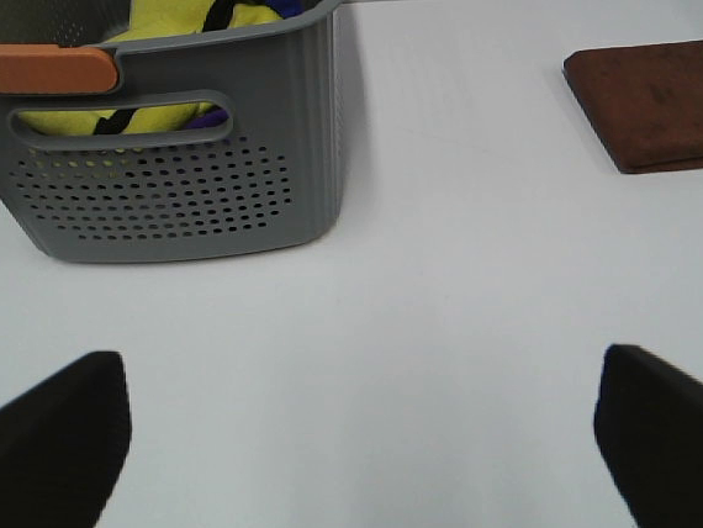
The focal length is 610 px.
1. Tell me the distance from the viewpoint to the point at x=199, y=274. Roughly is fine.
approximately 43 cm
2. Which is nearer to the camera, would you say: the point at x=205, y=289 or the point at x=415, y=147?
the point at x=205, y=289
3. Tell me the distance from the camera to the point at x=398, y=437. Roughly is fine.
approximately 36 cm
